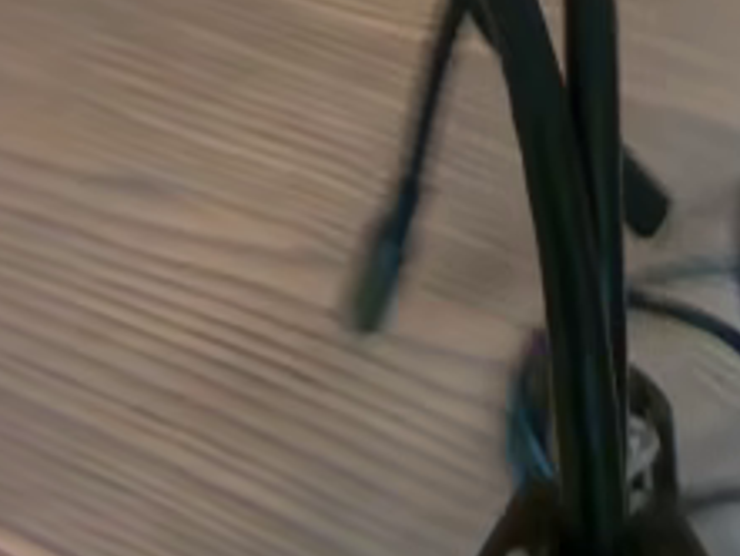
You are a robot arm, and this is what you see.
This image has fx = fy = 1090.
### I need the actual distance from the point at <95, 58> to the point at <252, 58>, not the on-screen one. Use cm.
6.1 centimetres

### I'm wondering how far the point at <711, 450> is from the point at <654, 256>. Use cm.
6.4 centimetres

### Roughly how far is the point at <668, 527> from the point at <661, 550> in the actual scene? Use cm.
0.4 centimetres

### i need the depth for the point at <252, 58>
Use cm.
40.9 centimetres

